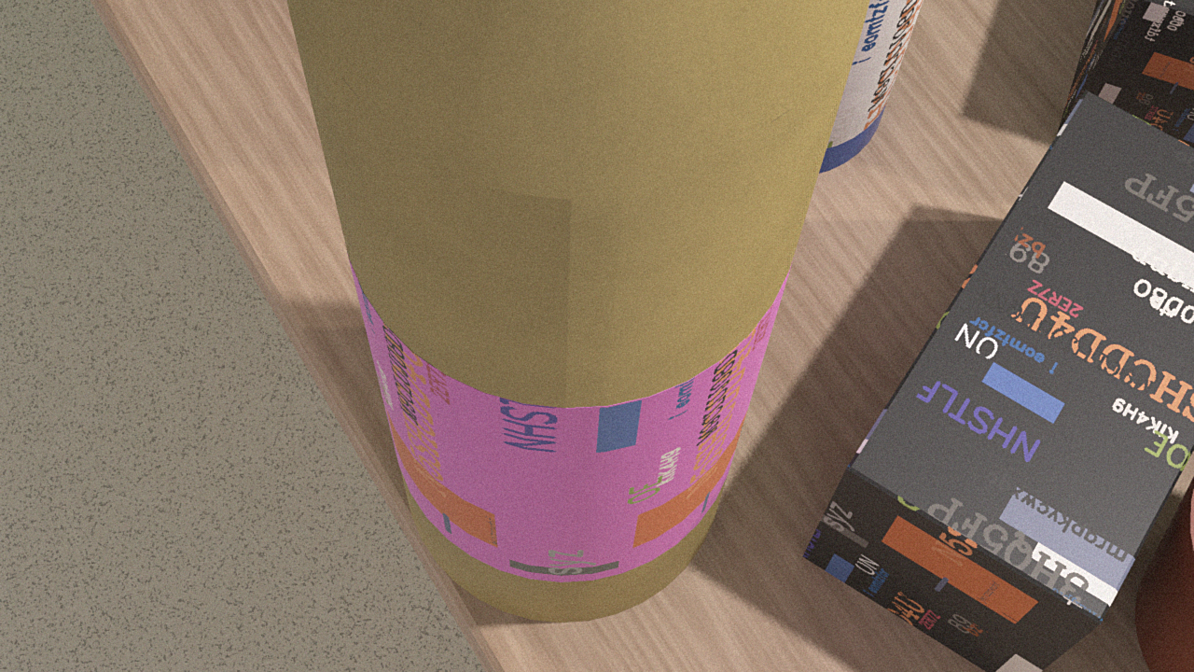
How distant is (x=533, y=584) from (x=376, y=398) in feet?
0.280

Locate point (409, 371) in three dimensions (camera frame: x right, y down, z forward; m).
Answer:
(-0.036, 0.007, 0.312)

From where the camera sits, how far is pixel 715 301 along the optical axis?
270mm

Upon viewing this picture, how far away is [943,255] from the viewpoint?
0.485m

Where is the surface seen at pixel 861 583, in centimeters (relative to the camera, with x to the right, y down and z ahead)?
(7.0, 6.6, 43.5)

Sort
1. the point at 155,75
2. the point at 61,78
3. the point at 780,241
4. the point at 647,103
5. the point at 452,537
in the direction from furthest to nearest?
the point at 61,78 > the point at 155,75 > the point at 452,537 > the point at 780,241 > the point at 647,103

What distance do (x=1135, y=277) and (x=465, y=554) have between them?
17.9 centimetres

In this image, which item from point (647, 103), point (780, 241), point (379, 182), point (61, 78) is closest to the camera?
point (647, 103)

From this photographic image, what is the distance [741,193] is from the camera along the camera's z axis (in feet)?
0.780

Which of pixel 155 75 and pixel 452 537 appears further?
pixel 155 75

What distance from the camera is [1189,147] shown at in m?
0.418

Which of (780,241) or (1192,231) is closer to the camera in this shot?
(780,241)

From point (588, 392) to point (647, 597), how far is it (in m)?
0.161

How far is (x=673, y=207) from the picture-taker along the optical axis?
9.10 inches

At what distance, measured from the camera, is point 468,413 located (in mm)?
309

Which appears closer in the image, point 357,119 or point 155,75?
point 357,119

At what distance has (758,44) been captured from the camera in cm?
21.9

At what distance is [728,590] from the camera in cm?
44.1

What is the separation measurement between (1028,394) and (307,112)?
0.235 m

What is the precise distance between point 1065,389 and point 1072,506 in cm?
2.9

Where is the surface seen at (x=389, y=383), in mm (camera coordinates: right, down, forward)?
(-43, 10, 337)

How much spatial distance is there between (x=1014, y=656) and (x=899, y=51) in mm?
167

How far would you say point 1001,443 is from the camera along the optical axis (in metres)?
0.383
